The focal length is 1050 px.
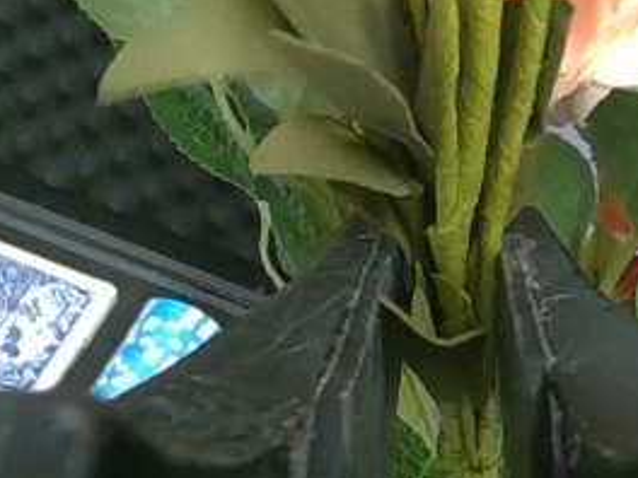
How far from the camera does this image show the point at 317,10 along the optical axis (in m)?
0.118

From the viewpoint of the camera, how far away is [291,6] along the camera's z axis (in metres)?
0.122

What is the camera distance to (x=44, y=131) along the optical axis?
0.498 meters

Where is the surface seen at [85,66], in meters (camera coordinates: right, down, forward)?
(-0.101, -0.078, 0.474)

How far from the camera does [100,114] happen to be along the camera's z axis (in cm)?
48.3

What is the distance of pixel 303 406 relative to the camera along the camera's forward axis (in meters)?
0.079

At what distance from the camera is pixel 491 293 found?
128 millimetres

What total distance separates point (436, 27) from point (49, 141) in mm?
410

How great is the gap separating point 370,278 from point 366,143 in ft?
0.067

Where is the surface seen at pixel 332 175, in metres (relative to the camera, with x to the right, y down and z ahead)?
(0.002, -0.008, 0.127)

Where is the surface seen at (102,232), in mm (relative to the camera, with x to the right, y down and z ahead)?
(-95, -5, 493)

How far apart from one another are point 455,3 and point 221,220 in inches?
14.89

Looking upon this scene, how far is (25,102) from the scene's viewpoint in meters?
0.495

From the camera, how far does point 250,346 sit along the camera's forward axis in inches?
3.74

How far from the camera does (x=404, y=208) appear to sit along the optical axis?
0.418ft
